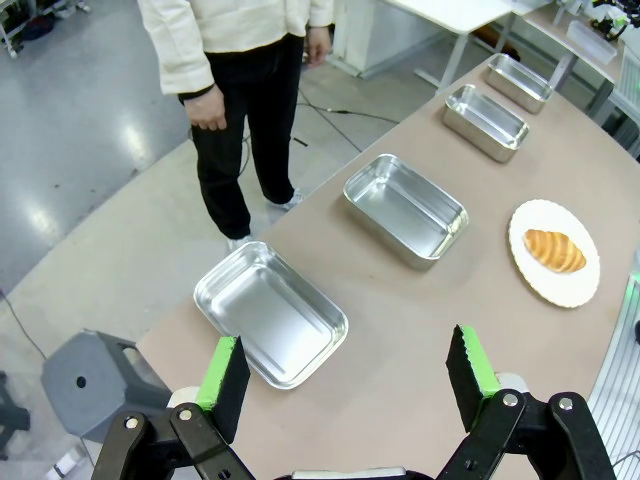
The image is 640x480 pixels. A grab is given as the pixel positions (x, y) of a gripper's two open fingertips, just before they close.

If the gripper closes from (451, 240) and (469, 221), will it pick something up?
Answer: No

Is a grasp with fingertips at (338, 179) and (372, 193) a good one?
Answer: Yes

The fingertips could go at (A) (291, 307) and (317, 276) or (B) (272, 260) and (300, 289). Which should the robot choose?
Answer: A

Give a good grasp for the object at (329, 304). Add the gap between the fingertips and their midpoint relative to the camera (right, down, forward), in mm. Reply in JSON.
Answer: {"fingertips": [[286, 302], [314, 274]], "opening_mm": 56, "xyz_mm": [-26, 59, 494]}

